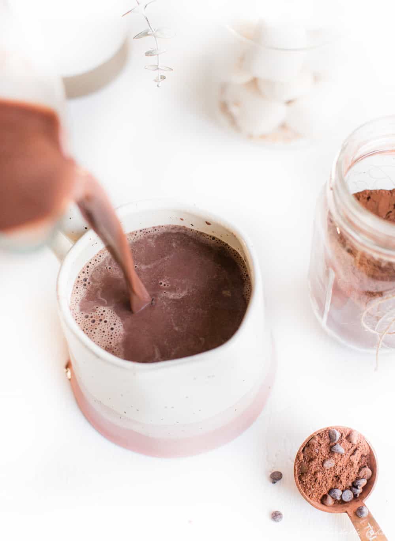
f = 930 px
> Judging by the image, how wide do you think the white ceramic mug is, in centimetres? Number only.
9.2
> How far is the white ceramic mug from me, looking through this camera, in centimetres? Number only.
38.9
